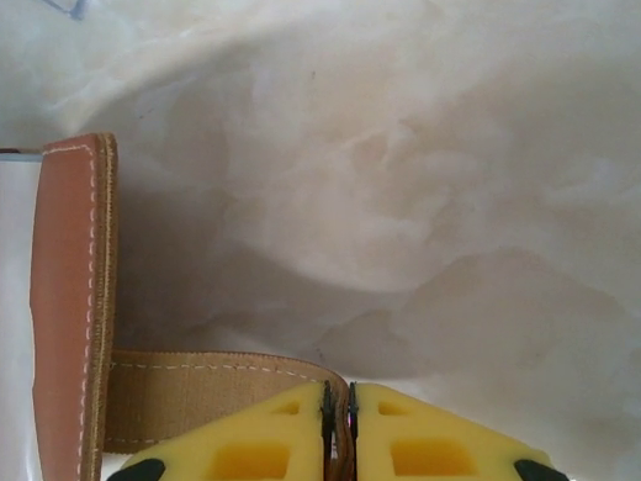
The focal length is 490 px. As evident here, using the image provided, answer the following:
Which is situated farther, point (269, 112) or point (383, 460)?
point (269, 112)

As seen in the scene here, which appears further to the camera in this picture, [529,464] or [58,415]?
[58,415]

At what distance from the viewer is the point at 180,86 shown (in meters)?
0.131

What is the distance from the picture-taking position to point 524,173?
0.098 metres

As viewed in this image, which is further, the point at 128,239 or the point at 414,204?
the point at 128,239

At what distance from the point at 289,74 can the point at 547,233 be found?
0.229 ft

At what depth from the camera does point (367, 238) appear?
0.113m

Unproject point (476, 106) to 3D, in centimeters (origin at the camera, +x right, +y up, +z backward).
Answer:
(3.3, 2.8, -10.0)

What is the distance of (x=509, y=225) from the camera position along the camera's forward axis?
100 mm

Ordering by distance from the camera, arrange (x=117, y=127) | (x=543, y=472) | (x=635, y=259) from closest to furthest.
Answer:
(x=543, y=472) → (x=635, y=259) → (x=117, y=127)

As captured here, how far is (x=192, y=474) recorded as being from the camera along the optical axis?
63 mm

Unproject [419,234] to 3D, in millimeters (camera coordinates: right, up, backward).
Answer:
(22, 1, -108)

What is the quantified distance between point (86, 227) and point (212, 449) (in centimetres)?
5.3

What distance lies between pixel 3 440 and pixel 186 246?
0.076m

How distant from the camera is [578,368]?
0.317ft

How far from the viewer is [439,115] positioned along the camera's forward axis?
0.340 ft

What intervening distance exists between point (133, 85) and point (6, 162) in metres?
0.041

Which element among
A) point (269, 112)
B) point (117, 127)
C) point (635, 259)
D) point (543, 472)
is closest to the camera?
point (543, 472)

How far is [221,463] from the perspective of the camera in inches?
2.80

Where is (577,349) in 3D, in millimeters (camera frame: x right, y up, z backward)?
(52, -22, -97)

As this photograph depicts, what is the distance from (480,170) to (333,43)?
0.149 ft

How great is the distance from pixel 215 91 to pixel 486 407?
0.101 m

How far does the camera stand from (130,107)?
0.138m
